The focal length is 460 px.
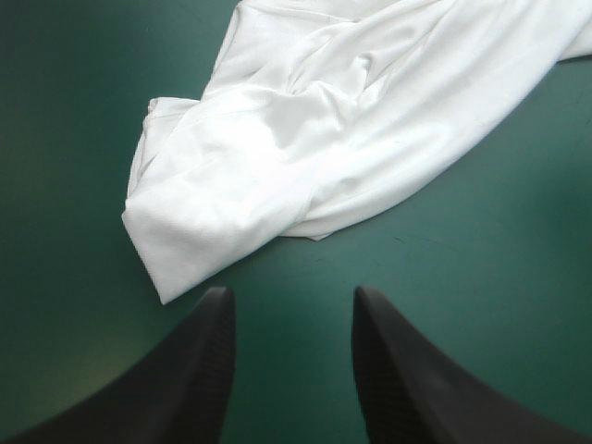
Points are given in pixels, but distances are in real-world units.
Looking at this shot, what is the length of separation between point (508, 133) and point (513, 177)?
0.04 m

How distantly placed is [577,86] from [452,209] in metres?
0.15

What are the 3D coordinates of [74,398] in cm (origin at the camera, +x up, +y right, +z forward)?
(-14.0, -15.2, 32.4)

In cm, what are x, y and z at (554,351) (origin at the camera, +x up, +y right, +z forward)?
(-10.9, 18.7, 33.0)

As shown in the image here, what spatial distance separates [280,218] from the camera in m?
0.32

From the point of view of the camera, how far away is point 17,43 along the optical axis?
385mm

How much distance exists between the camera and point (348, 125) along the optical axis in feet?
1.16

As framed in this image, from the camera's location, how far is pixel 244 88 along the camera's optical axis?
356 millimetres

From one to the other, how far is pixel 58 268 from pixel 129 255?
0.172 ft

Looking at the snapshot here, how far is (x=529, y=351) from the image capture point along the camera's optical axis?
0.33 meters

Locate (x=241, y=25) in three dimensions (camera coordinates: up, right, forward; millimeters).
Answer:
(141, -41, 373)

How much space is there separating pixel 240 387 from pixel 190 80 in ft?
0.79

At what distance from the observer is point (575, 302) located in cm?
33.5

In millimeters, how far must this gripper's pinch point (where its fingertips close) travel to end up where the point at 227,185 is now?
213

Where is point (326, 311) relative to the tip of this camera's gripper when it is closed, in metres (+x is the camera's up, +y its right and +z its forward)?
(-0.051, 0.024, 0.215)

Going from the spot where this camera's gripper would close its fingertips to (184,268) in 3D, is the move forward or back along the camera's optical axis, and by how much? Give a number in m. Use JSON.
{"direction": "forward", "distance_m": 0.201}

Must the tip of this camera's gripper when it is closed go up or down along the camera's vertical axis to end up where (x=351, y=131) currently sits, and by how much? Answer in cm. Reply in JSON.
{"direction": "up", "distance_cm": 8.4}

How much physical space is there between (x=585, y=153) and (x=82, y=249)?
39.2cm

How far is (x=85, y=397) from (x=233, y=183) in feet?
0.60

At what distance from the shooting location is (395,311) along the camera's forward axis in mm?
102

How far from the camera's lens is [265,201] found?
0.32 metres

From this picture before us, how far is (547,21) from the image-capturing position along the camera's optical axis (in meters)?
0.37
